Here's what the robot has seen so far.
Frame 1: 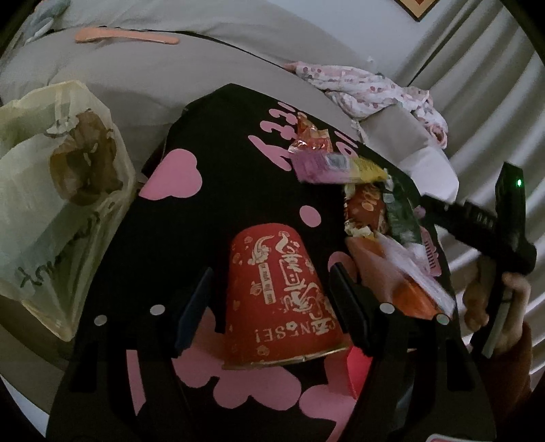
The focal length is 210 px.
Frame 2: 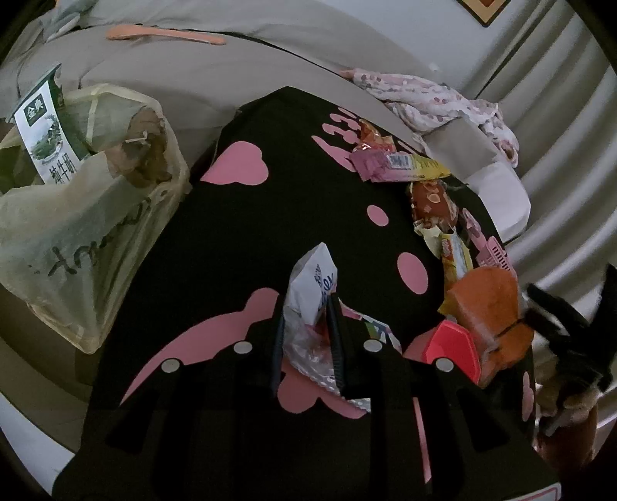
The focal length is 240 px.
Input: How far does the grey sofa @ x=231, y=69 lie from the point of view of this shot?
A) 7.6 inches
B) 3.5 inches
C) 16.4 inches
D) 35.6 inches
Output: C) 16.4 inches
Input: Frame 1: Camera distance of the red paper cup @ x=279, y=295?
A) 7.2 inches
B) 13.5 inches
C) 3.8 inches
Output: C) 3.8 inches
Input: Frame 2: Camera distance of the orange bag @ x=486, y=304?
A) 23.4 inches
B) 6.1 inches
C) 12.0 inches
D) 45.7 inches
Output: B) 6.1 inches
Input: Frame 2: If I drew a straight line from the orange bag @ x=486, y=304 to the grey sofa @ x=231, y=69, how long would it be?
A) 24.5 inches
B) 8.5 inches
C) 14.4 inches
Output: A) 24.5 inches
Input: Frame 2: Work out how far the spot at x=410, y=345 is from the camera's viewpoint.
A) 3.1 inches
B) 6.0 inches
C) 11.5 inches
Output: B) 6.0 inches
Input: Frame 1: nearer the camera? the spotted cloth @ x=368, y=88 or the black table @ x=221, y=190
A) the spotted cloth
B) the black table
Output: B) the black table
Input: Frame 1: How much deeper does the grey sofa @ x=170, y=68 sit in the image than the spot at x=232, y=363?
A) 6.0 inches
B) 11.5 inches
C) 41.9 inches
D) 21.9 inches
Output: B) 11.5 inches
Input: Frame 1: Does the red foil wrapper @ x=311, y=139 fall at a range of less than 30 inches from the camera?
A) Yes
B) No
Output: A) Yes
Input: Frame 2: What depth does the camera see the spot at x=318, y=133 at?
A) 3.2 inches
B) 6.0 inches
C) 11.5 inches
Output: C) 11.5 inches
